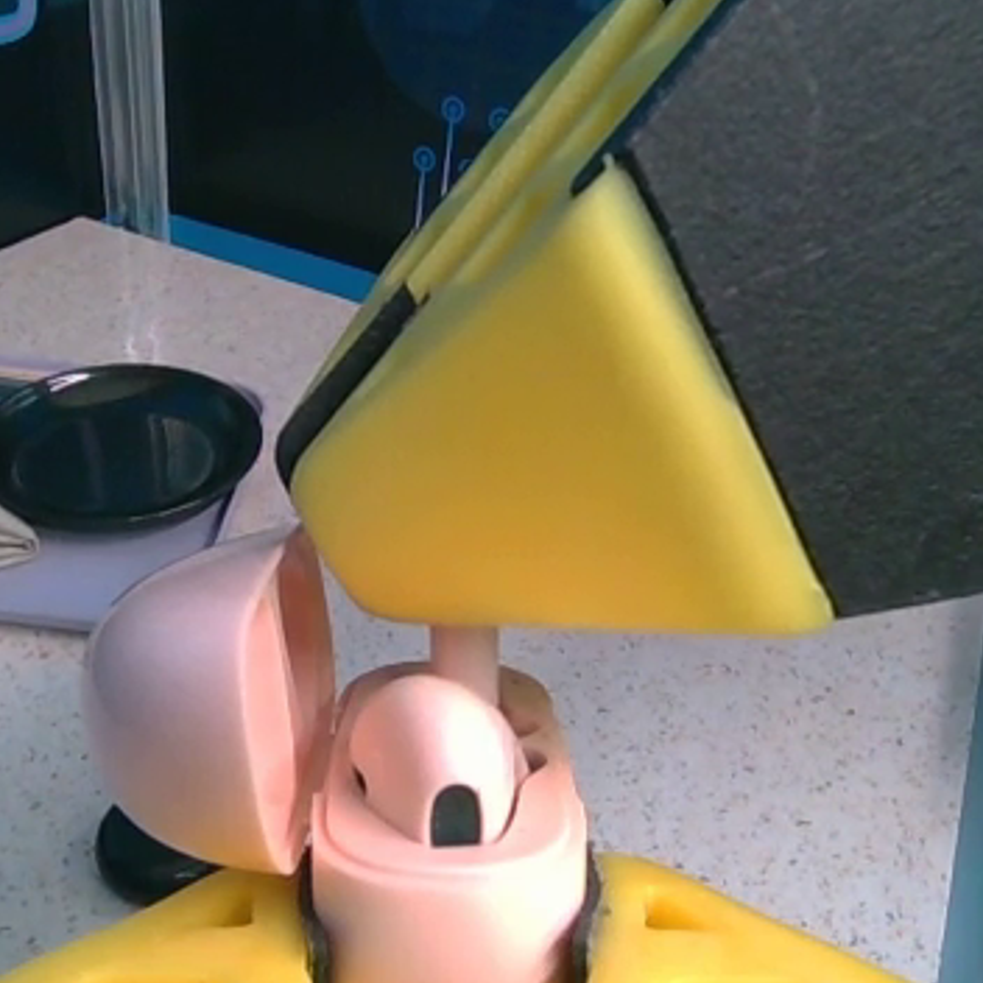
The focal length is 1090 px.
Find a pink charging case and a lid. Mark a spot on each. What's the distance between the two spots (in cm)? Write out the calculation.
Pink charging case: pixel (437, 948), depth ≈ 7.3 cm
Lid: pixel (202, 696), depth ≈ 7.2 cm
Gap in the image plane ≈ 2.3 cm
Depth gap = 7.3 - 7.2 = 0.1 cm
Straight-line distance = √(gap in the image plane² + depth gap²) = √(2.3² + 0.1²) = 2.3 cm
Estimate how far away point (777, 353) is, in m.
0.068
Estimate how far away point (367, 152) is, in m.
0.801
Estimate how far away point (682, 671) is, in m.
0.500
